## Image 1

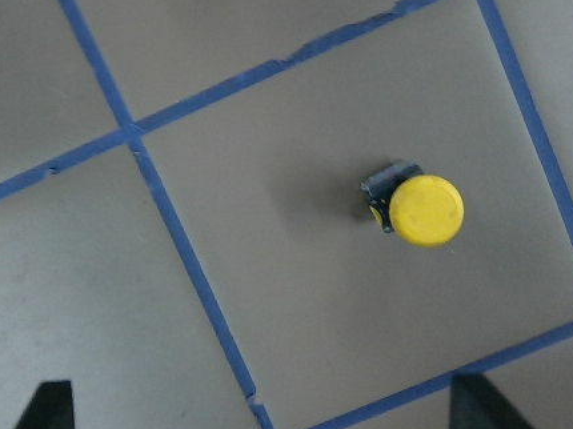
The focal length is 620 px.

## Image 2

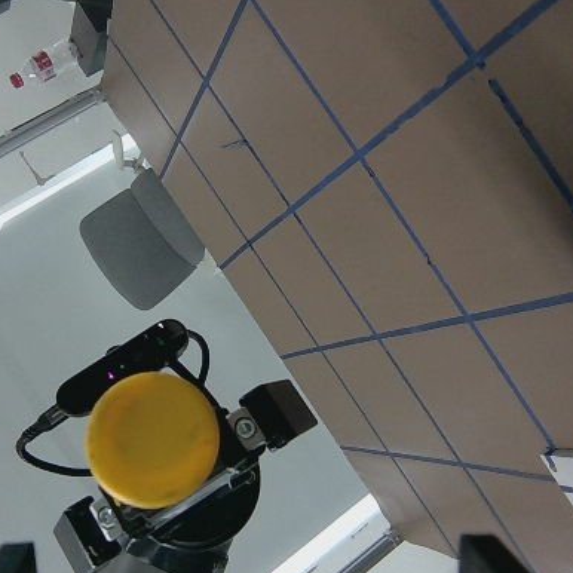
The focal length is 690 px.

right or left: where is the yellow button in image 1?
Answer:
right
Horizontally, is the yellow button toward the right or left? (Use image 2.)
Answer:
left
